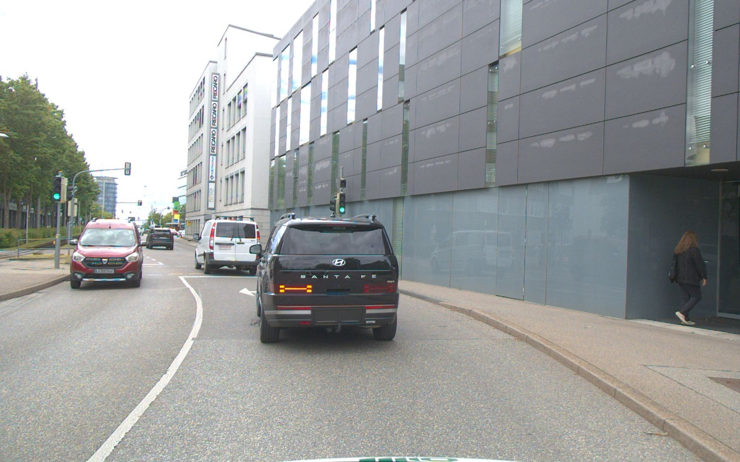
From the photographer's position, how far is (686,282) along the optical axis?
38.3 feet

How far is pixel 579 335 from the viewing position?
9040 mm

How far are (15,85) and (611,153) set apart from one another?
47995 millimetres

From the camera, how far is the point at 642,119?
38.9 feet

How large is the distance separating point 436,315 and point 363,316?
443 cm

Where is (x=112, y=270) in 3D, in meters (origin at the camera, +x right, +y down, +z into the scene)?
(-7.04, 1.10, 16.64)

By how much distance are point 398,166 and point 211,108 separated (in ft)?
155

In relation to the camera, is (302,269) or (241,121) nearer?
(302,269)

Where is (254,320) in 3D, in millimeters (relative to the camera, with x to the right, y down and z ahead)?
(-2133, 1564, 10947)

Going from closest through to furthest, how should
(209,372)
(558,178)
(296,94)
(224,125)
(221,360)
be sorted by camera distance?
1. (209,372)
2. (221,360)
3. (558,178)
4. (296,94)
5. (224,125)

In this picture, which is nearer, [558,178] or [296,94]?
[558,178]

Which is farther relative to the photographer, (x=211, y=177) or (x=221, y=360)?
(x=211, y=177)

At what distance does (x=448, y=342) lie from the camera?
8870mm

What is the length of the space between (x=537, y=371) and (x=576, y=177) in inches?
303

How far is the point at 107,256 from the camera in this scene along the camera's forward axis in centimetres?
1662

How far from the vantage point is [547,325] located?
32.6ft

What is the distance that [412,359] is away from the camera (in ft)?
24.9

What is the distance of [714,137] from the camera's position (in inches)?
408

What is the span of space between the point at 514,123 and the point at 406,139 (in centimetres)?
677

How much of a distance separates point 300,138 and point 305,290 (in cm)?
2819

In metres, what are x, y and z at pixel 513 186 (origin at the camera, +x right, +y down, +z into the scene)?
(3.53, -1.00, 15.95)

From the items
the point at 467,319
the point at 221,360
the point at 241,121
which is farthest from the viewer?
the point at 241,121

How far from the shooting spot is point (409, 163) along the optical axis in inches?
845
